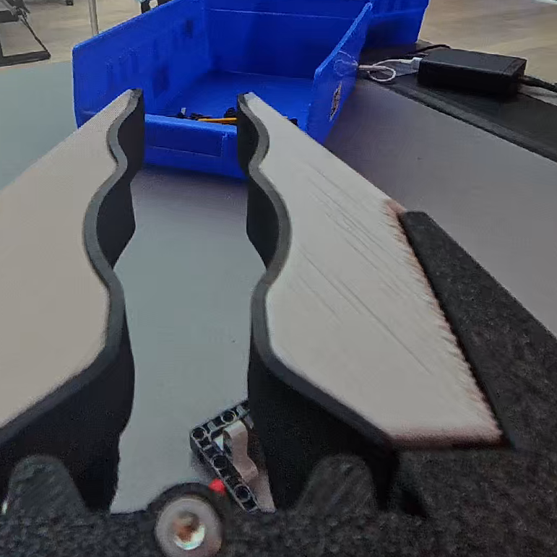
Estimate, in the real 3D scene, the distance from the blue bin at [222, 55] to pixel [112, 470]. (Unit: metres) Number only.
0.554
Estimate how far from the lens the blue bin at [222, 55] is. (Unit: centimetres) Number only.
68.6
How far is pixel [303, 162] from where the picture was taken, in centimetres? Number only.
10.7
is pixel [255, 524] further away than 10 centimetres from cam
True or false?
false
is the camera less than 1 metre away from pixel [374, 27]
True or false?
true
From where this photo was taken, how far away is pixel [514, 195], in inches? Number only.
18.9
